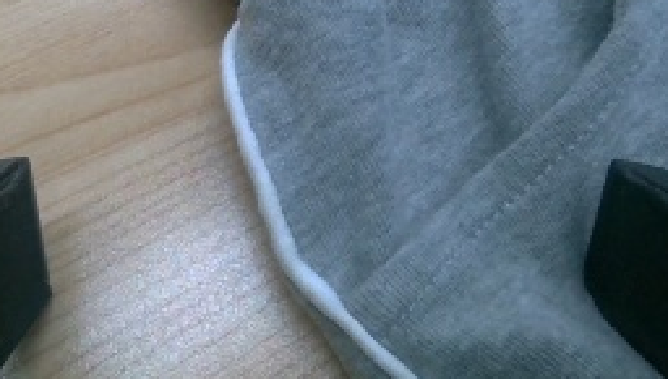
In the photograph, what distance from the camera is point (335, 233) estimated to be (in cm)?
9.0

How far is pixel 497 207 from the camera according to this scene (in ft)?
0.305

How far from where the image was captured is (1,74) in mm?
108

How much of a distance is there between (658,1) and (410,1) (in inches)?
1.73

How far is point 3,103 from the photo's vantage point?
0.105 meters

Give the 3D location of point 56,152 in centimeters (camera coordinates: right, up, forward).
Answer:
(-5.3, 0.7, 10.3)

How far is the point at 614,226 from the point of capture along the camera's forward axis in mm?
87

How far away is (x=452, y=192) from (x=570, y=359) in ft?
0.100

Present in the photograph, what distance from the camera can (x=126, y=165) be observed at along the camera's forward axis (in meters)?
0.103

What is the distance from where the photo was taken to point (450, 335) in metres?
0.083

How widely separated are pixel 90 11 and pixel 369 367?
3.62 inches

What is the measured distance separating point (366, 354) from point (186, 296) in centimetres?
3.2

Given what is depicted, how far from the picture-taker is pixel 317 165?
9.3 cm

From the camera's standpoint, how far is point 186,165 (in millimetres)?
105

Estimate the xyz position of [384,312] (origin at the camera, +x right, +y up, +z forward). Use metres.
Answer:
(0.007, -0.018, 0.085)

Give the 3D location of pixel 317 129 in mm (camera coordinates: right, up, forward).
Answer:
(-3, 10, 94)

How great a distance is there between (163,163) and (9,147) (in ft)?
0.097
